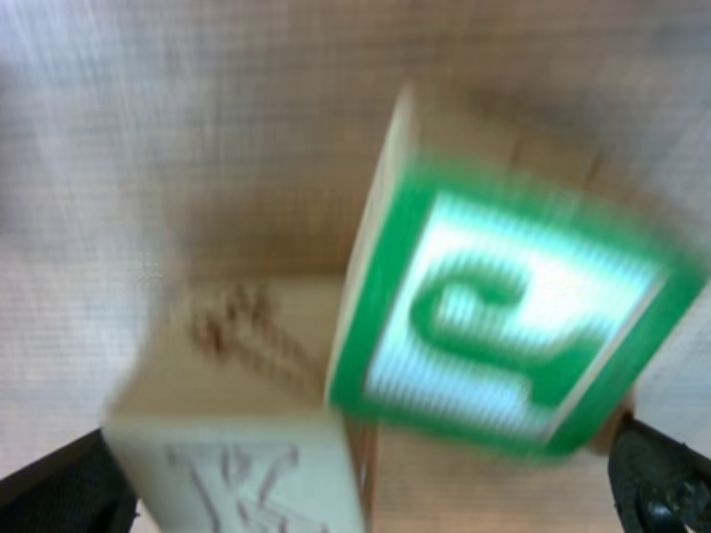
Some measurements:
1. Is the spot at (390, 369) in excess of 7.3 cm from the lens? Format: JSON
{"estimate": false}
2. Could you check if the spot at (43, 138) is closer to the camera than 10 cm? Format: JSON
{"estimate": true}
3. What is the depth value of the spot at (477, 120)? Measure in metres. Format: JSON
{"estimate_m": 0.06}
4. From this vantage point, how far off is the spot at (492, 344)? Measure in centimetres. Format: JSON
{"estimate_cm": 5}
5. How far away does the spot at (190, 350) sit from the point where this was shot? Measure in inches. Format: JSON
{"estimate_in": 3}
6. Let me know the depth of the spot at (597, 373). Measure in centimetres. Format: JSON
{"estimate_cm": 5}
